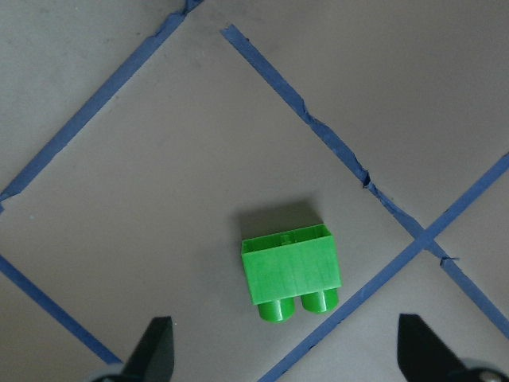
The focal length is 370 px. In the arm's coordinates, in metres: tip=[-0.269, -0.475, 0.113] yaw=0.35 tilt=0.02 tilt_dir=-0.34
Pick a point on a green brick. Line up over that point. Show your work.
Green brick: pixel (289, 264)
Where the gripper would land: (272, 266)
Error right in the image ≈ 0.011 m
Error up in the image ≈ 0.001 m
Image right, in the arm's axes = (cos(yaw), sin(yaw)) = (cos(0.35), sin(0.35)) = (0.939, 0.343)
Image up, in the arm's axes = (-sin(yaw), cos(yaw)) = (-0.343, 0.939)
Move = error right * image right + error up * image up = 0.011 * (0.939, 0.343) + 0.001 * (-0.343, 0.939) = (0.010, 0.005) m
New position = tip + move = (-0.269, -0.475) + (0.010, 0.005) = (-0.259, -0.470) m
Distance to move = sqrt(0.010^2 + 0.005^2) = 0.011 m
Lined up to begin with (within 0.02 m)? 0.011 < 0.02, so yes
